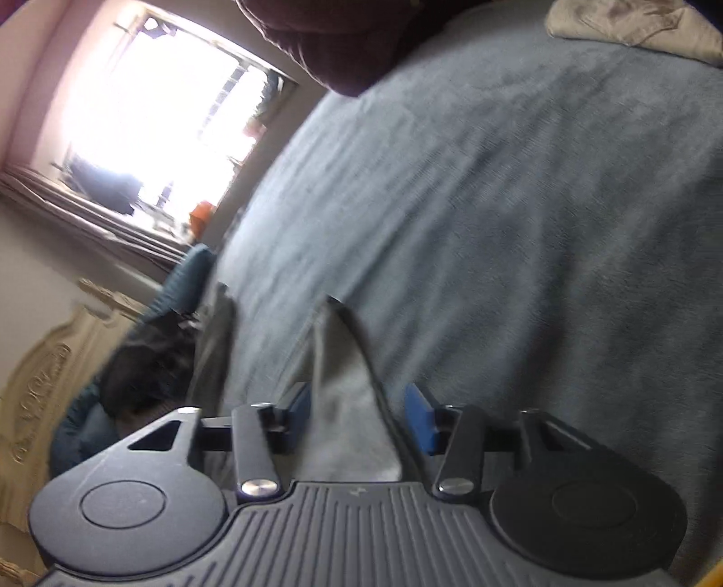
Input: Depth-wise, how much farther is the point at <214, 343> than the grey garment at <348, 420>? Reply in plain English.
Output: Relative to the camera, the point at <214, 343> is deeper than the grey garment at <348, 420> by 0.42 meters.
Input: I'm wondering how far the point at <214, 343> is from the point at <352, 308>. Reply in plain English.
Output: The point at <352, 308> and the point at <214, 343> are 0.46 meters apart.
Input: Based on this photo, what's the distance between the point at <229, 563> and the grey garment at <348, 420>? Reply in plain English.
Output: distance from the point at <229, 563> to the grey garment at <348, 420> is roughly 0.20 meters
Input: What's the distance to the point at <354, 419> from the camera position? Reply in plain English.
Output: The camera is separated from the point at <354, 419> by 0.23 meters.
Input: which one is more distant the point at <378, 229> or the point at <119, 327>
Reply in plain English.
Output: Seen from the camera, of the point at <378, 229> and the point at <119, 327> the further one is the point at <119, 327>.
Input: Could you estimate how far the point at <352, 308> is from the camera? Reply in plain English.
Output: The depth of the point at <352, 308> is 0.31 meters.
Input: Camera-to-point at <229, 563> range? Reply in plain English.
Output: In this image, the depth of the point at <229, 563> is roughly 0.04 meters.
